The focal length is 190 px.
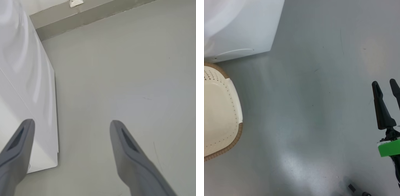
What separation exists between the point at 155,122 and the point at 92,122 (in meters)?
0.141

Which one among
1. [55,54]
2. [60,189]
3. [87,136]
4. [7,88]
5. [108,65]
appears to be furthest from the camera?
[55,54]

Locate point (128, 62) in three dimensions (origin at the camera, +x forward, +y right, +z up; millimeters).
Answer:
(584, 89, 105)

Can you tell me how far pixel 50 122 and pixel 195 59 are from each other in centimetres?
40.0

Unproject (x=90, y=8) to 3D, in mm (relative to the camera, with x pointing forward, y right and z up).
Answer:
(759, -30, 358)

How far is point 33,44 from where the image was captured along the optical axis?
18.19 inches

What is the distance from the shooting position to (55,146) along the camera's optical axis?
421mm

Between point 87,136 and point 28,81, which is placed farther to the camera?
point 87,136

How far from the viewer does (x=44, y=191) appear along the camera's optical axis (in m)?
0.397

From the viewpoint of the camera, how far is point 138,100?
0.490 metres

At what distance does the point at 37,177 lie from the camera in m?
0.418

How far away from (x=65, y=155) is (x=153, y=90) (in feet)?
0.867

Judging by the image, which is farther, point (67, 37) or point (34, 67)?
point (67, 37)

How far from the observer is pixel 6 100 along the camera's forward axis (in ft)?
0.842

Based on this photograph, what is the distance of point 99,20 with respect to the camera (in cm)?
77.5

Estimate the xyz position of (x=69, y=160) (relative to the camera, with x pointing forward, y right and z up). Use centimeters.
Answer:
(42.9, -6.4, -13.9)

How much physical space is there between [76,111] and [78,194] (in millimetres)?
205

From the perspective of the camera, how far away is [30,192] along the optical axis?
1.316 ft

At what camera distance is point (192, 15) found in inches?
25.61

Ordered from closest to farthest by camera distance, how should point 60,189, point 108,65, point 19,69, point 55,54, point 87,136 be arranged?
point 19,69
point 60,189
point 87,136
point 108,65
point 55,54

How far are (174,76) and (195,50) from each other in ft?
0.348

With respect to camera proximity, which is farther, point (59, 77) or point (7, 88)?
point (59, 77)

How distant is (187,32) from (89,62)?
0.300 m
